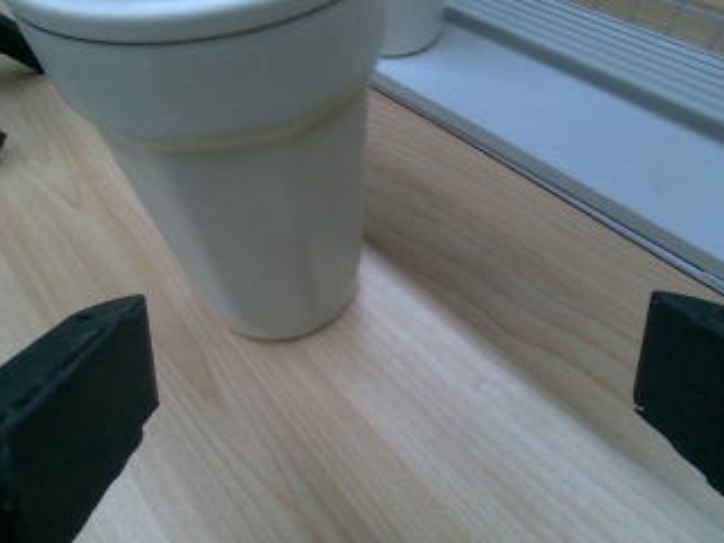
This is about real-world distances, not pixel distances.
Please give distance of point (x=1, y=39) from point (x=5, y=64). Answer in a sentence.

In the real scene, point (x=1, y=39) and point (x=5, y=64) are separated by 1.2 inches, point to point.

Please give distance of point (x=666, y=152) from point (x=510, y=197). Answer in a sentence.

In the real scene, point (x=666, y=152) and point (x=510, y=197) are separated by 3.1 inches, point to point.

Please give distance of point (x=453, y=281) from point (x=510, y=483). Answer in a sentence.

In the real scene, point (x=453, y=281) and point (x=510, y=483) are separated by 3.4 inches, point to point.

Camera-to-point (x=5, y=64) range? Tell me briefly.

Point (x=5, y=64) lies at roughly 13.5 inches from the camera.

In this photo, does point (x=1, y=39) lie less than 20 inches from the point the shot was taken from? Yes or no?

Yes.

Looking at this photo, would you say point (x=510, y=197) is nearer to the camera than point (x=510, y=483)? Yes or no?

No.

